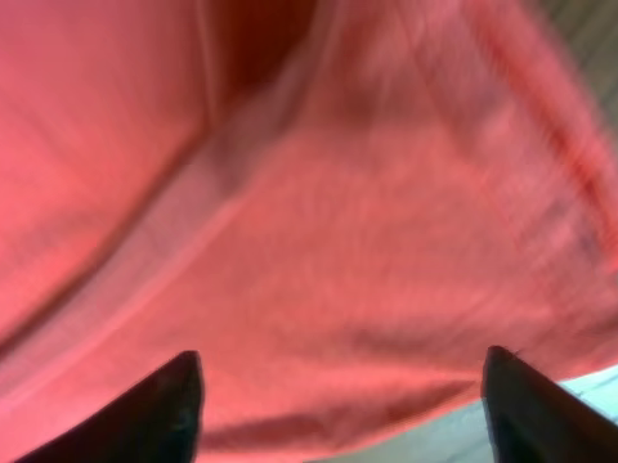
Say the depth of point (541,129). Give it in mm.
About 136 mm

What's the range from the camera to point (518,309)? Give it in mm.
About 158 mm

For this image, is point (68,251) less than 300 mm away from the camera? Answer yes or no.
Yes

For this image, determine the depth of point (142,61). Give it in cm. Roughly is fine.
About 16 cm

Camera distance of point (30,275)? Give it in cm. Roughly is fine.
About 21 cm

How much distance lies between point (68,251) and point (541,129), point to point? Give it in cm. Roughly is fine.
About 20 cm

